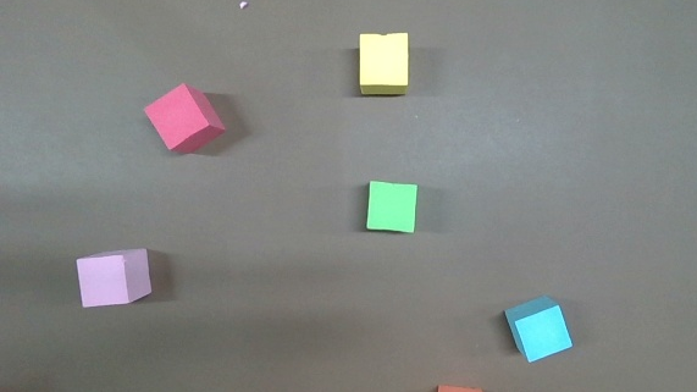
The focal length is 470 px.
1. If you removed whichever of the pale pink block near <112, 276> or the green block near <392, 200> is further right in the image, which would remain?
The pale pink block
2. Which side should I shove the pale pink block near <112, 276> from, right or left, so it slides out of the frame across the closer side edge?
Right
